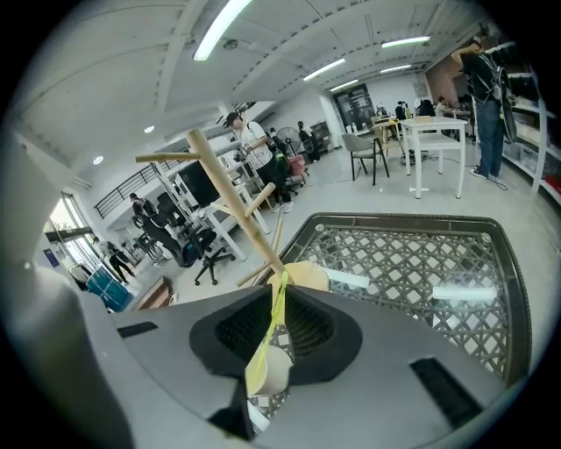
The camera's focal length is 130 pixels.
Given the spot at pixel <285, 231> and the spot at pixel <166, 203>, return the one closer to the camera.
spot at pixel <285, 231>
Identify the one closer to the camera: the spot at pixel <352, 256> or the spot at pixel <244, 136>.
spot at pixel <352, 256>
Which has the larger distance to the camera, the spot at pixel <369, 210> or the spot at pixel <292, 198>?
spot at pixel <292, 198>
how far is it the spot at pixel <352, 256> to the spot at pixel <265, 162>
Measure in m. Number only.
1.79
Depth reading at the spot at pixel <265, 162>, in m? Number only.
1.78
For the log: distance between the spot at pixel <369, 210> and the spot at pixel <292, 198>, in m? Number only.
1.41
